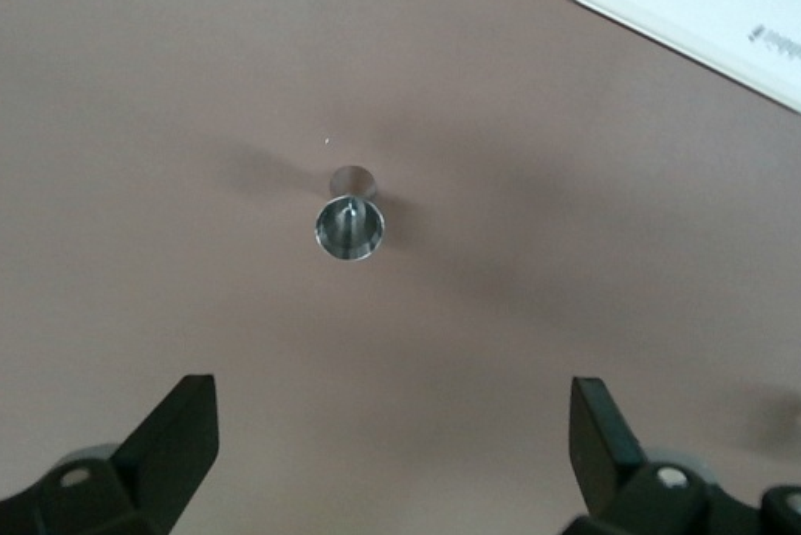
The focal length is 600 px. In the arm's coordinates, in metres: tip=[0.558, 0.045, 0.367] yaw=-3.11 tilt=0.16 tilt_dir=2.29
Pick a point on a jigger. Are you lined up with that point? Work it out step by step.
Jigger: at (350, 222)
Where the gripper would land: (376, 169)
Error right in the image ≈ -0.020 m
Error up in the image ≈ -0.017 m
Image right, in the arm's axes = (cos(yaw), sin(yaw)) = (cos(-3.11), sin(-3.11)) = (-1.000, -0.032)
Image up, in the arm's axes = (-sin(yaw), cos(yaw)) = (0.032, -1.000)
Move = error right * image right + error up * image up = -0.020 * (-1.000, -0.032) + (-0.017) * (0.032, -1.000) = (0.019, 0.018) m
Target = tip + move = (0.558, 0.045) + (0.019, 0.018) = (0.577, 0.063) m
Distance to move = sqrt(0.019^2 + 0.018^2) = 0.026 m
Lined up (within 0.02 m)? 0.026 >= 0.02, so no
